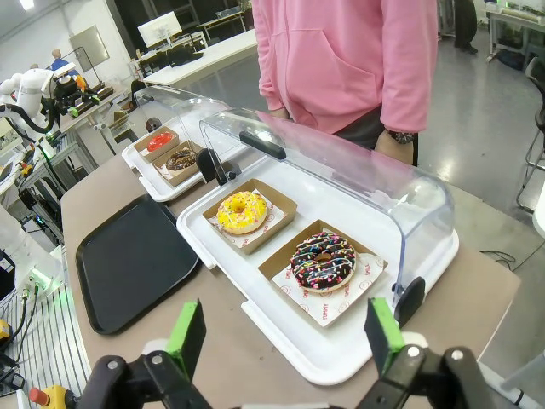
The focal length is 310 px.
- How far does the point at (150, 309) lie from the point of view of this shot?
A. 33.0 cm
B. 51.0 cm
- B
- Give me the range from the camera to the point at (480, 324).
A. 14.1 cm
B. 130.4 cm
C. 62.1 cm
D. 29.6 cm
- D
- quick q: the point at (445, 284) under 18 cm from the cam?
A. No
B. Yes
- A
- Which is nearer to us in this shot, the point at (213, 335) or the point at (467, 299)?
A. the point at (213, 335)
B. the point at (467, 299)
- B
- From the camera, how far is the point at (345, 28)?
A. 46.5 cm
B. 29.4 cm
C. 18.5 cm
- A
